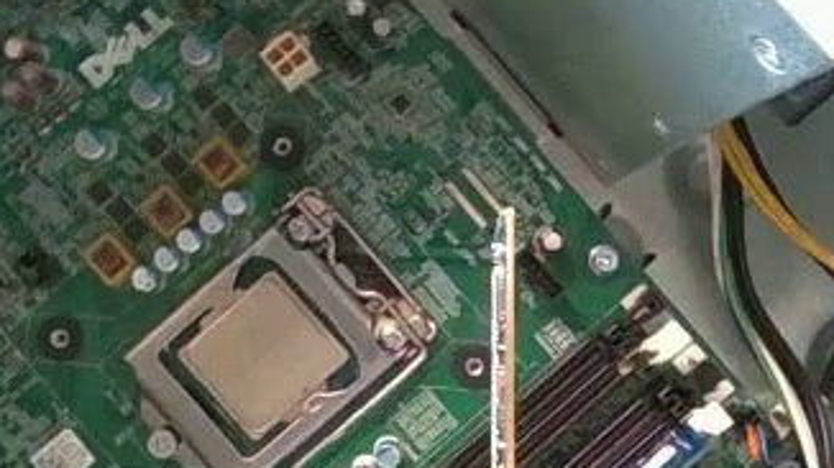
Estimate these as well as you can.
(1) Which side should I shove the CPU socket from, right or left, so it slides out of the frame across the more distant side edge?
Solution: left
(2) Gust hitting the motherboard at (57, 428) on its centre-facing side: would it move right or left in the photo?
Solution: left
